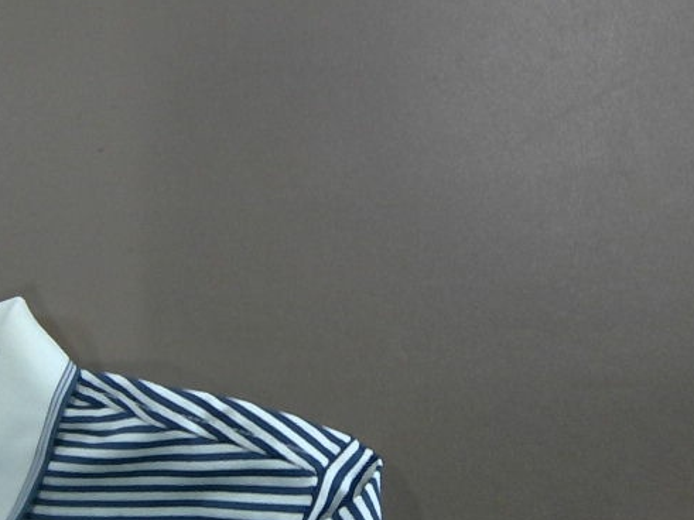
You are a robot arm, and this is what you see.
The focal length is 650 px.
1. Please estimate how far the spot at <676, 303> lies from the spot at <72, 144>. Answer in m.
about 0.258 m
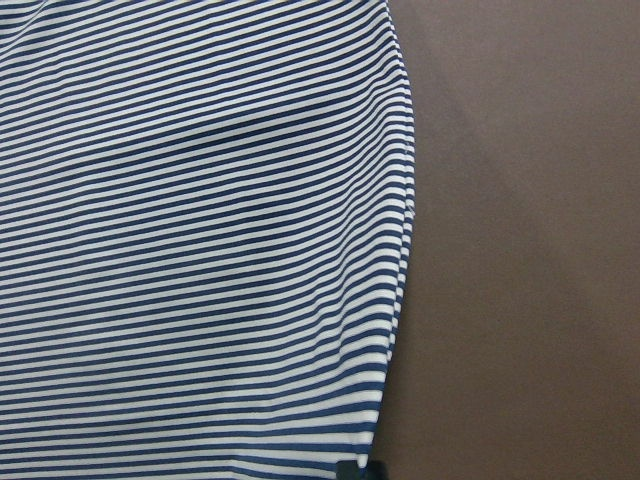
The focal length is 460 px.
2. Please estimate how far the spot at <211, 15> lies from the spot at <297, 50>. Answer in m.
about 0.062 m
